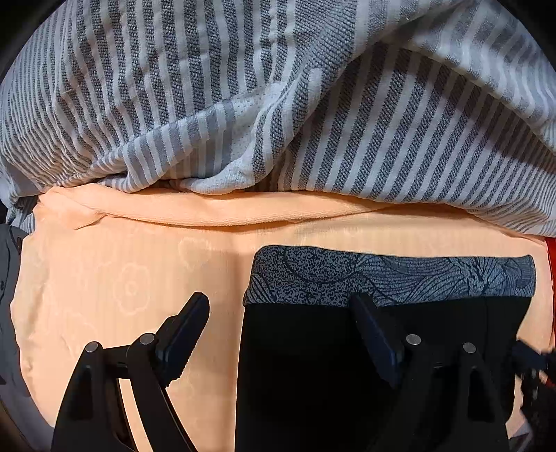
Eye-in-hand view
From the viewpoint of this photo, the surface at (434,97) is 4 inches away.
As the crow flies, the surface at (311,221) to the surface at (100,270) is 10 inches.
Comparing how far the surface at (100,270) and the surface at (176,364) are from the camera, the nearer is the surface at (176,364).
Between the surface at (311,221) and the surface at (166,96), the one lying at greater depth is the surface at (311,221).
